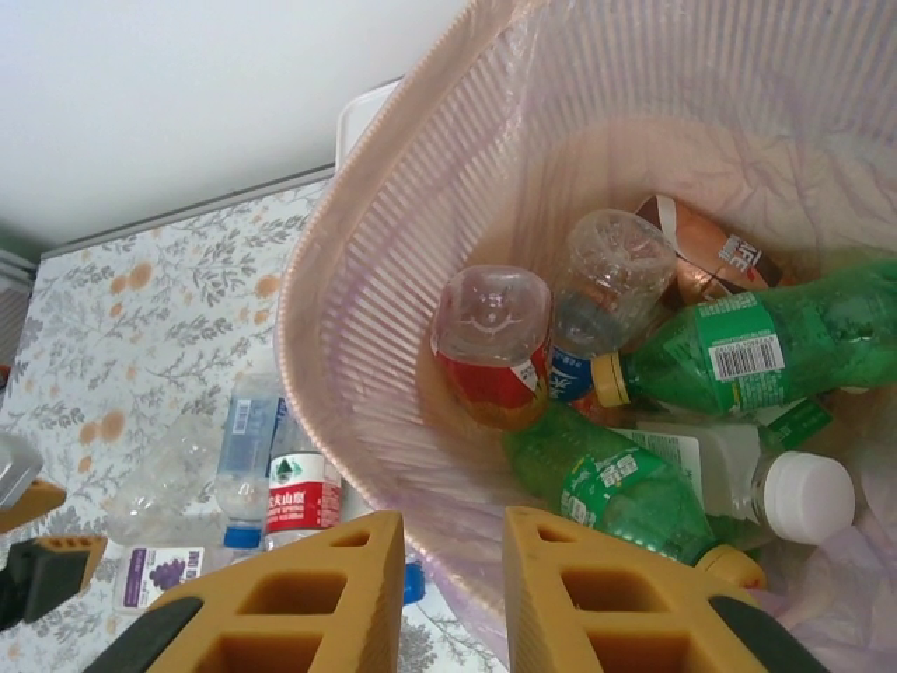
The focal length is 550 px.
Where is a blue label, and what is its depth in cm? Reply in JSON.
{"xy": [571, 372], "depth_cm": 34.2}
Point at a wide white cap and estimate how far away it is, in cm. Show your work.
Pixel: (808, 491)
Opposite edges: (801, 541), (817, 456)
Apparent size = sqrt((817 - 801)**2 + (541 - 456)**2) = 86 px
True size ~ 3.8 cm
Distance from the camera = focal length * true size / apparent size = 550 * 3.8 / 86 = 24.3 cm
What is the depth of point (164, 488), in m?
0.603
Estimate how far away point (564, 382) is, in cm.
34.8
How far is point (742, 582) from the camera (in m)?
0.231
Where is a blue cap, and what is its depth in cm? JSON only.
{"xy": [238, 536], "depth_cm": 50.4}
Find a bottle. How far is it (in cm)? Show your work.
Pixel: (746, 351)
Opposite edges: (740, 295), (761, 407)
Apparent size = sqrt((761 - 740)**2 + (407 - 295)**2) = 114 px
True size ~ 5.8 cm
Distance from the camera = focal length * true size / apparent size = 550 * 5.8 / 114 = 28.0 cm
